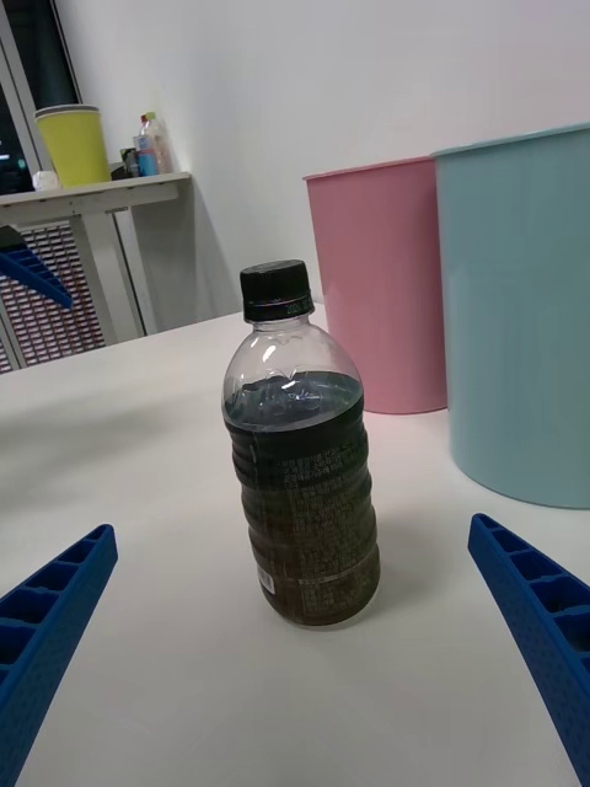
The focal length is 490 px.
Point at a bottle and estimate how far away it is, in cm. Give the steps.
Position in the image: (299, 454)
Edge pixels: (233, 451), (366, 437)
Size in the image = √((366 - 233)² + (451 - 437)²) = 134 px
Actual size ≈ 6.3 cm
Depth = focal length · actual size / size in the image = 490 · 6.3 / 134 = 23.0 cm
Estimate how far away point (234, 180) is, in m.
1.192
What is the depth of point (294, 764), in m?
0.193
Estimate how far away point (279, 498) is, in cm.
22.1
